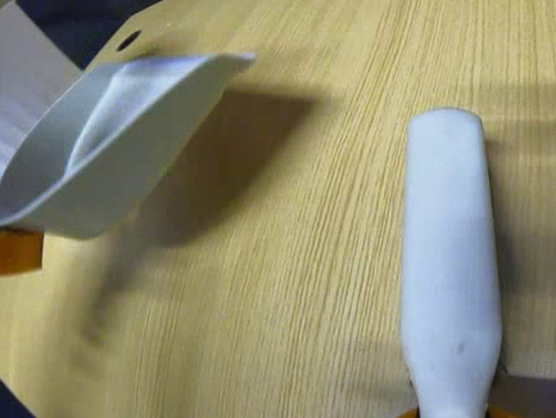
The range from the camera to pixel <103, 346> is 30 cm.
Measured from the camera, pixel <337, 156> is 25 cm away.
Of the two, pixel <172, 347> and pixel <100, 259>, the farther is pixel <100, 259>.
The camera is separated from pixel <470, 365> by 10 cm.
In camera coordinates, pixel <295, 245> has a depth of 24 cm.
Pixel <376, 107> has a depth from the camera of 26 cm.
